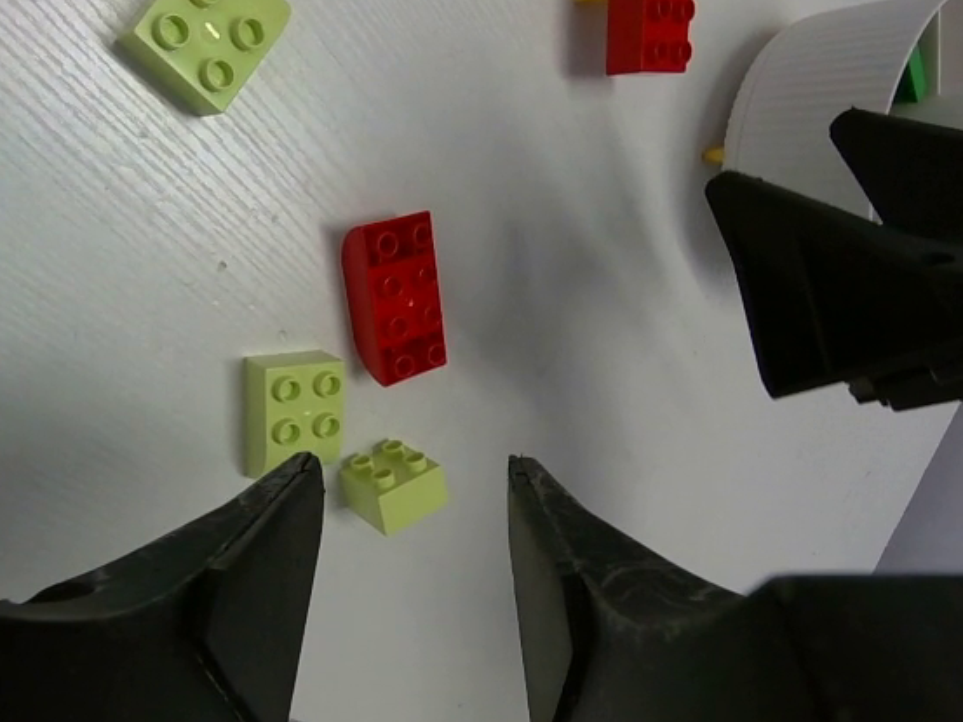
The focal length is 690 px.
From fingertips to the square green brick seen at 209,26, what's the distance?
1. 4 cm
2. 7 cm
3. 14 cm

3

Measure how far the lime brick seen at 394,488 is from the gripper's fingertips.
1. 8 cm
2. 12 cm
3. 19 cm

2

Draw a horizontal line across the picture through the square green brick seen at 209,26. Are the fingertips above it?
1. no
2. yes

1

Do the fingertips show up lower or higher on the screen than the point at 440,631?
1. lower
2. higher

2

